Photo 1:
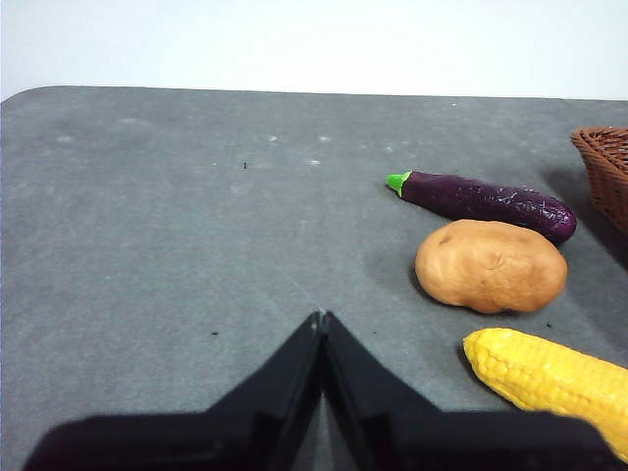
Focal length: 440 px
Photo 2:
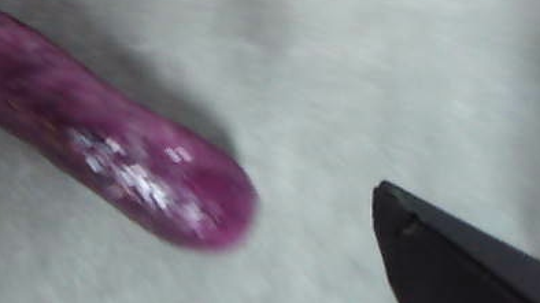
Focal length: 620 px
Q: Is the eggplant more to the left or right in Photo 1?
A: Right.
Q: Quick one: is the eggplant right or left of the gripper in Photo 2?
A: Left.
